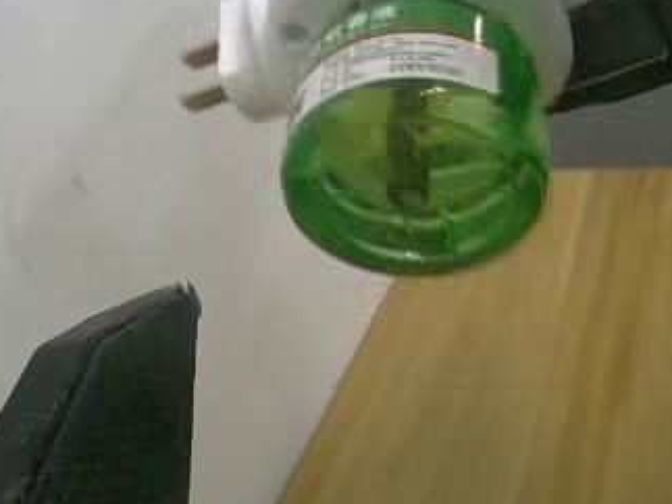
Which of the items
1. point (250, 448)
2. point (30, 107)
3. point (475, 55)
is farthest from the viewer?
point (250, 448)

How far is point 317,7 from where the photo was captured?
135 millimetres

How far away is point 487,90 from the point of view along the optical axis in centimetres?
11.8

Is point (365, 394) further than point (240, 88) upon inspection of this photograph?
Yes

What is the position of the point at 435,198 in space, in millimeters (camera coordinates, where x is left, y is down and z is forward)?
(-16, -8, 129)

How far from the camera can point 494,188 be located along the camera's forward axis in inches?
4.97

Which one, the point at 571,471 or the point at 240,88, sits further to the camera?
the point at 571,471

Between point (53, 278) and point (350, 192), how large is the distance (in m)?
0.11

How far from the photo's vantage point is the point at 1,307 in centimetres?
19.5

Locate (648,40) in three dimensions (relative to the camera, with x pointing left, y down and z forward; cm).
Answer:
(-6.5, -4.4, 16.6)

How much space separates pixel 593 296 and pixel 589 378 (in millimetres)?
69

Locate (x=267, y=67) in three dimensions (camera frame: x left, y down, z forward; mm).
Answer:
(12, -34, 151)

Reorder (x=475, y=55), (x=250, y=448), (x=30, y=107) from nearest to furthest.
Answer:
(x=475, y=55), (x=30, y=107), (x=250, y=448)

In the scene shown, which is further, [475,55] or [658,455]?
[658,455]

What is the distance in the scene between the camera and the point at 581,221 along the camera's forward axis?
0.51 meters

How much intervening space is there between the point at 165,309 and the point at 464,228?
0.170 ft

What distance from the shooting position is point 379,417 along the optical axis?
0.37 metres

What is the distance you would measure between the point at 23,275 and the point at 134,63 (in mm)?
67

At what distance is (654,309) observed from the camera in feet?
1.40

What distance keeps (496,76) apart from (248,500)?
0.24 meters

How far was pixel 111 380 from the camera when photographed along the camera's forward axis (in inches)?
3.29

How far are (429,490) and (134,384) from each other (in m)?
0.27

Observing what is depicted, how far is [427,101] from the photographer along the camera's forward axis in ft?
0.39
